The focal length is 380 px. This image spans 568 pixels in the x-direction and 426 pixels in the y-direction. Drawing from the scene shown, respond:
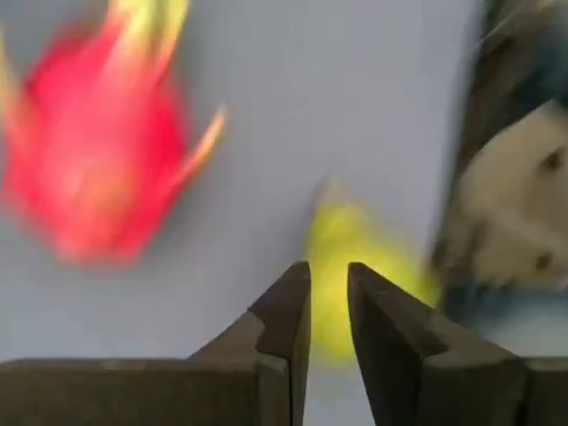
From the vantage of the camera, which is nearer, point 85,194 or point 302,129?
point 85,194

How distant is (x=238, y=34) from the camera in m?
0.279

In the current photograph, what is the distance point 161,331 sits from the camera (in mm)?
242

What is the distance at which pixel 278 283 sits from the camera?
9.0 cm

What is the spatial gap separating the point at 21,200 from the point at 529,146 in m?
1.236

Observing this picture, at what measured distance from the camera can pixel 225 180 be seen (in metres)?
0.262

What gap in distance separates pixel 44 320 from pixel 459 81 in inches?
13.25

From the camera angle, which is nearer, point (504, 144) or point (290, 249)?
point (290, 249)

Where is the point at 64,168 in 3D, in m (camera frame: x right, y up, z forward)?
(-0.097, 0.020, 0.171)

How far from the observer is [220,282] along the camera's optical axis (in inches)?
9.91

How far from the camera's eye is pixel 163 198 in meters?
0.204

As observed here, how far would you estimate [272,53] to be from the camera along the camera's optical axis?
0.922ft

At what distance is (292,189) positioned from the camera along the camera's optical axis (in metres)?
0.267

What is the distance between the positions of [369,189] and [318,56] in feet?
0.351

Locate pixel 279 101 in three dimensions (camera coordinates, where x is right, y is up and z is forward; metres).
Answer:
(-0.003, 0.080, 0.276)

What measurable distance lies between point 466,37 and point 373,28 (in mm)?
79

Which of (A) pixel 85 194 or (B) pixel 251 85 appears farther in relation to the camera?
(B) pixel 251 85

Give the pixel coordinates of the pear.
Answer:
(343, 256)
